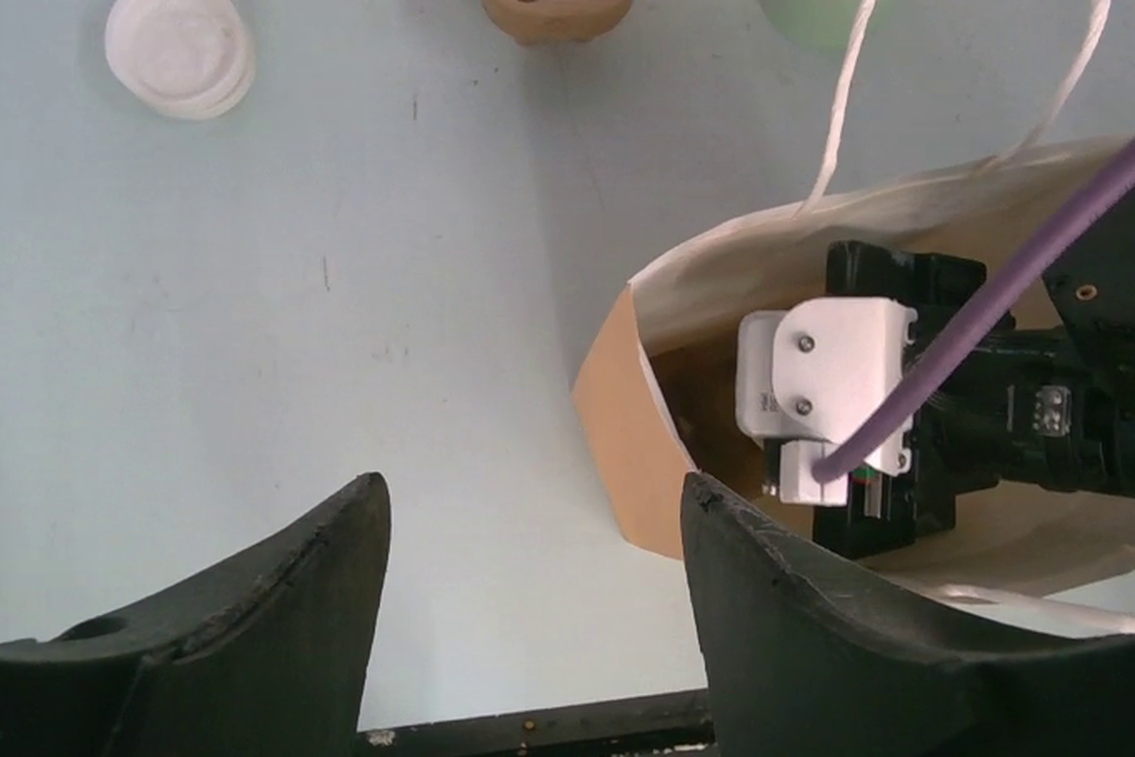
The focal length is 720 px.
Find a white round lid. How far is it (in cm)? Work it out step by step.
Pixel: (177, 40)
Edges: (109, 60), (255, 60)
Size in the image = 255 − 109 = 146 px
True size ≈ 9.5 cm
Distance = focal length × true size ÷ size in the image = 720 × 9.5 ÷ 146 = 46.8 cm
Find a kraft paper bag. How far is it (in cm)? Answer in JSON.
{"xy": [1080, 524], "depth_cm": 29.8}
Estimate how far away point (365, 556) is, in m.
0.12
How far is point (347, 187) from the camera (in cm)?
51.8
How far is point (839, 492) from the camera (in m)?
0.23
